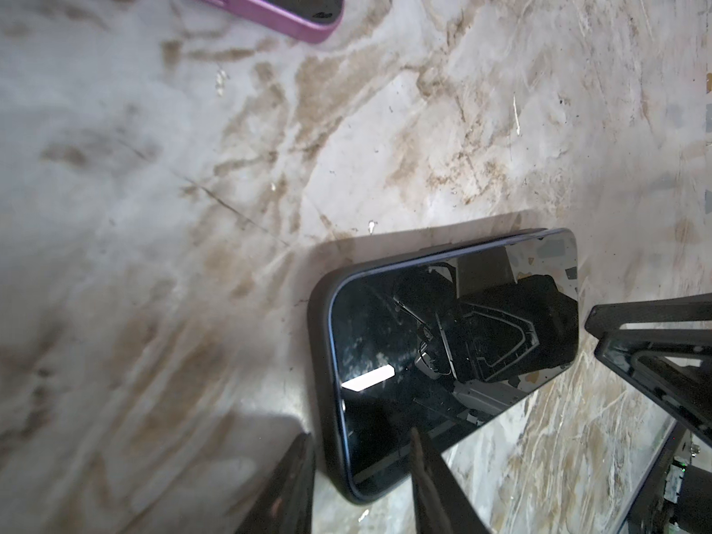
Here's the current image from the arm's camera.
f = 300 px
sideways move needed to align with the phone seen at column 443, row 330 in centimeters? No need to be exact. Digits only. Use signs: + is right.
+3
The phone seen at column 443, row 330 is how far from the camera in centimeters? No need to be exact. Digits only.
11
Homework: in the wrist camera image, how far above or below the gripper axis is the phone seen at column 443, row 330 in centimeters? No need to be exact. Digits only. Count up as positive.
+2
